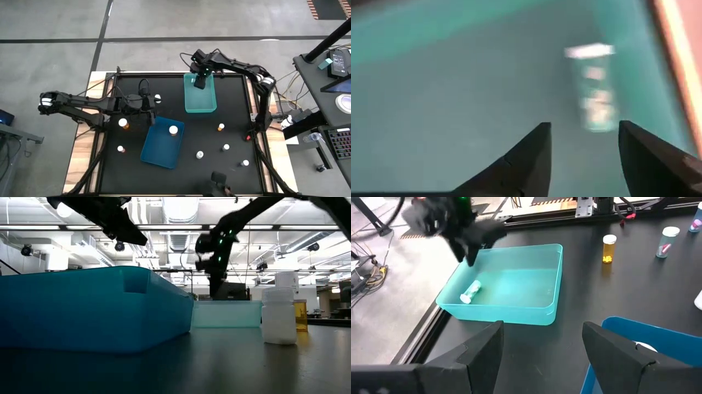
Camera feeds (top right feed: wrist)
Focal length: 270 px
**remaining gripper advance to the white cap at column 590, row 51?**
10.4 cm.

